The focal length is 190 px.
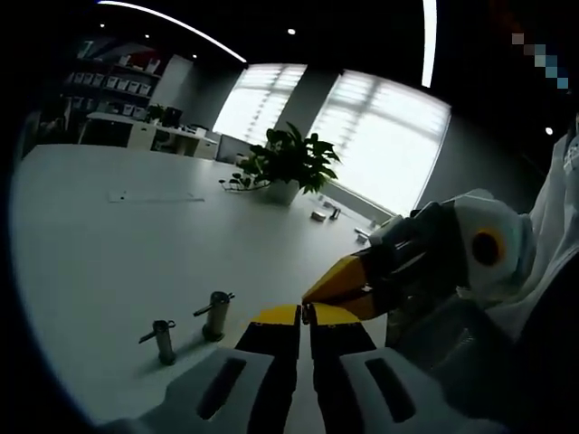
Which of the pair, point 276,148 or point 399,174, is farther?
point 399,174

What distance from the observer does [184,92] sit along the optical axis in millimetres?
3557

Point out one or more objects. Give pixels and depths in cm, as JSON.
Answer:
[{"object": "potted plant", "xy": [288, 163], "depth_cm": 79.5}]

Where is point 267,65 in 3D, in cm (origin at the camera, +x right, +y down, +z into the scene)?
(-71.0, -322.7, 296.0)

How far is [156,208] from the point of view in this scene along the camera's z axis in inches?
13.37

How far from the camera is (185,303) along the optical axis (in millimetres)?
194

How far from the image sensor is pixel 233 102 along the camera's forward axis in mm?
3310

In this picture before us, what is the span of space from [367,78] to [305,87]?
39.47 inches

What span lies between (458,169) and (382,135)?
3.676 feet

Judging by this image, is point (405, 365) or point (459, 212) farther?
point (459, 212)

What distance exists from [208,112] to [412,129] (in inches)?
167.16

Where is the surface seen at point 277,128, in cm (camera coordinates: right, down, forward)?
(-38.0, -144.4, 274.7)

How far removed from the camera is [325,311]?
96 mm

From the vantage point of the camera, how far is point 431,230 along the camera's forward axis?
12.5 cm

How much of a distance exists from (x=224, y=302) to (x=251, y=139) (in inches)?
134.38

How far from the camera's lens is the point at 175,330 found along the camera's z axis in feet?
0.50

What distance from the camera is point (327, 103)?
2.44 metres

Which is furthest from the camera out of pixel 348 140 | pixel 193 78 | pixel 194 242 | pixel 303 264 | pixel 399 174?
pixel 193 78
